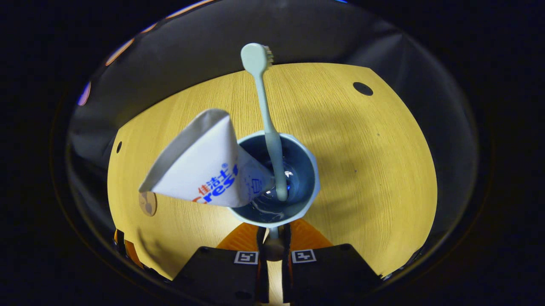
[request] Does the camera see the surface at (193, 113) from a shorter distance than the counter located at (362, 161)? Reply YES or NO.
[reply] NO.
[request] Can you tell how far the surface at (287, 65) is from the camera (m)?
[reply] 0.297 m.
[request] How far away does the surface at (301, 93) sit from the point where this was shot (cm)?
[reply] 24.9 cm.
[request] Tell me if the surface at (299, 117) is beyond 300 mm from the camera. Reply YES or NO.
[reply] NO.
